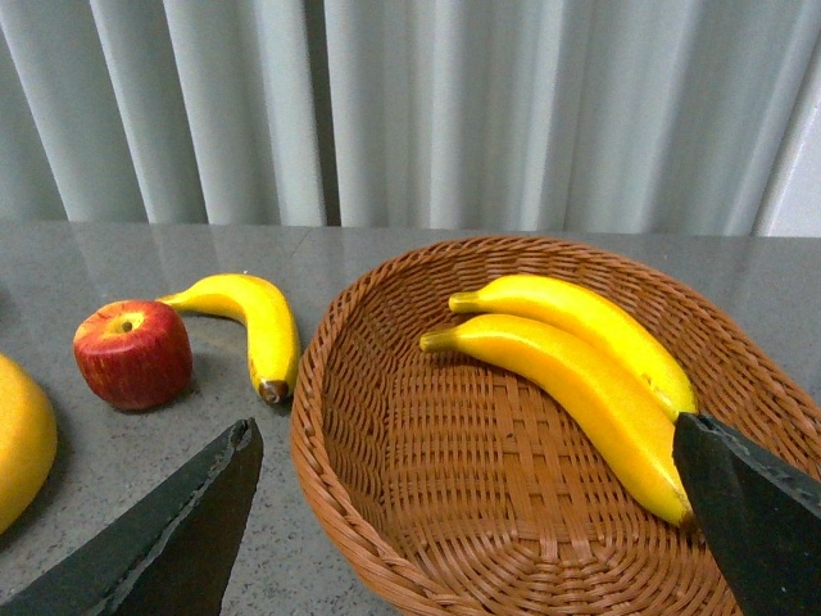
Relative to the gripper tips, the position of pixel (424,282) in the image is higher.
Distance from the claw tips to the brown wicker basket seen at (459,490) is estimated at 0.187 m.
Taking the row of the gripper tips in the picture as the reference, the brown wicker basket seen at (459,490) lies below it.
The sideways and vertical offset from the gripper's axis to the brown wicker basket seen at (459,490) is 0.018 m to the right and 0.148 m down.
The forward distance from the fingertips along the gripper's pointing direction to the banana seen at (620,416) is 0.134 m.
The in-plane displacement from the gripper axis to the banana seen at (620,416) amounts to 0.104 m to the right and 0.115 m down.
